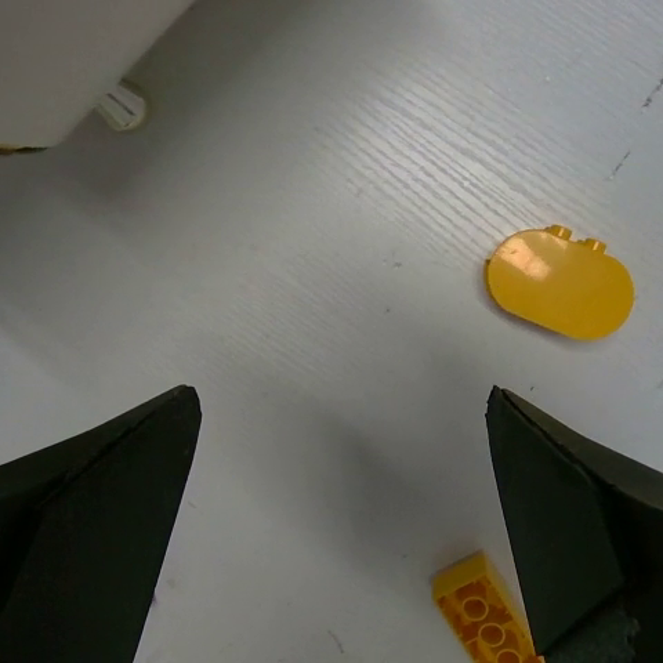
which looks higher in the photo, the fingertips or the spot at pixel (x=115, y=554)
The fingertips
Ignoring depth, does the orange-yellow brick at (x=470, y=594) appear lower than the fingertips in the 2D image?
Yes
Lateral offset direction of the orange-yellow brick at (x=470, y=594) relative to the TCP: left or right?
Right
